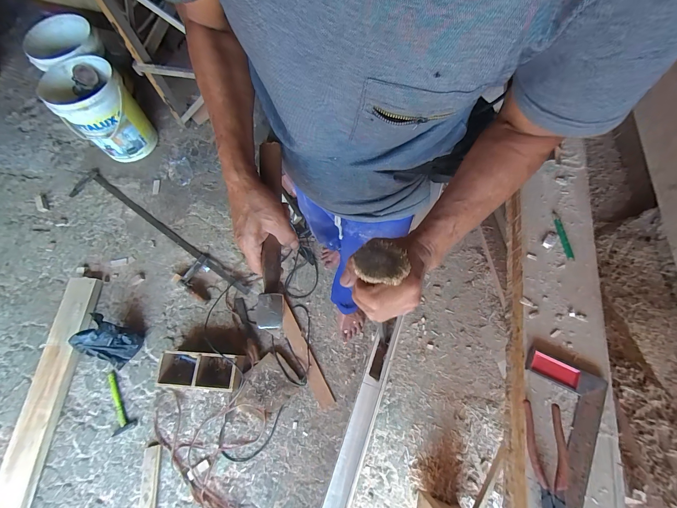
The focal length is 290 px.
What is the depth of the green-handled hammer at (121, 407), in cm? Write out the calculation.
Opposite edges: (113, 370), (119, 434)
True span parallel to the image plane ≈ 25.0 cm
Apparent span = √((119 − 113)² + (434 − 370)²) = 64 px
Depth = focal length × true span ÷ apparent span = 290 × 25.0 ÷ 64 = 113.3 cm
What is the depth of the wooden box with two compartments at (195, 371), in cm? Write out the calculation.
Opposite edges: (159, 367), (242, 373)
True span parallel to the image plane ≈ 32.1 cm
Apparent span = √((242 − 159)² + (373 − 367)²) = 83 px
Depth = focal length × true span ÷ apparent span = 290 × 32.1 ÷ 83 = 112.2 cm
